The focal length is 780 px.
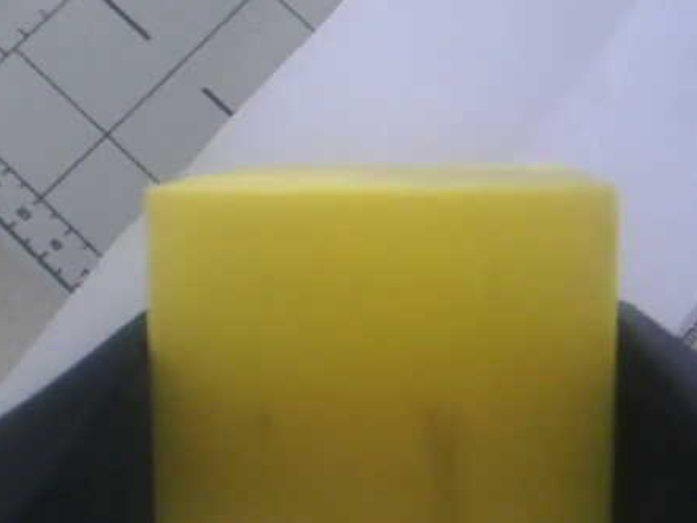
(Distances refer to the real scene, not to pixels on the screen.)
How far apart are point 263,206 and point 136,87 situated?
0.304 ft

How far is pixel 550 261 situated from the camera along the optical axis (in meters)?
0.104

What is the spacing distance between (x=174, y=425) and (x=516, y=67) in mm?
113

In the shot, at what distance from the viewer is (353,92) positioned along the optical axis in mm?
177

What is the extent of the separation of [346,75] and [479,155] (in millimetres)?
36

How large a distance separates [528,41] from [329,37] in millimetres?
46

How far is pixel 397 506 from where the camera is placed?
10.0 centimetres

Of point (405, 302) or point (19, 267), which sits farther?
point (19, 267)

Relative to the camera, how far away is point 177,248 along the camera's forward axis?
0.108m

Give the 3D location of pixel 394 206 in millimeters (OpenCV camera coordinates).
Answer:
(6, -7, 100)

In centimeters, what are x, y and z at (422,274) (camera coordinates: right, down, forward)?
(1.0, 0.2, 10.1)

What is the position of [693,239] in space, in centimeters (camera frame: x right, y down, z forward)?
(7.6, -0.5, 17.0)

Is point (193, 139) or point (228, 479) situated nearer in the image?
point (228, 479)

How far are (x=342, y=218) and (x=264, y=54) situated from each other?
92 mm

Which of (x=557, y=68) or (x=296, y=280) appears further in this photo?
(x=557, y=68)

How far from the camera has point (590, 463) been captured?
0.106 metres

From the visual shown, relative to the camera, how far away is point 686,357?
0.102m

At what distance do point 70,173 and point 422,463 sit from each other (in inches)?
4.81

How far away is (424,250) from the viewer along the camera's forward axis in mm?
101

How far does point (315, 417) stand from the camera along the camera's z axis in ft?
0.295

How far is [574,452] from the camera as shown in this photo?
0.345 ft
